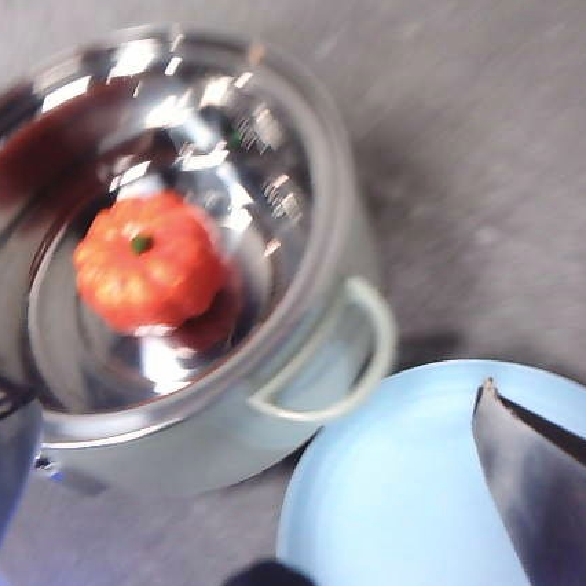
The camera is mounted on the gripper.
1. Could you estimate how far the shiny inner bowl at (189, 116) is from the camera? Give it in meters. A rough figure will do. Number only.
0.38
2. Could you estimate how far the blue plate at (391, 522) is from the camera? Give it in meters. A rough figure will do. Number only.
0.33
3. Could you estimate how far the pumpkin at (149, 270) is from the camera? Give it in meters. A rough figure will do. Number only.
0.32
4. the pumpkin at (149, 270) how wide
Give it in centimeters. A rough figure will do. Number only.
8
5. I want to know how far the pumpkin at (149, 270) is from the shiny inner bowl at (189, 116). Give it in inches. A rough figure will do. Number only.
4
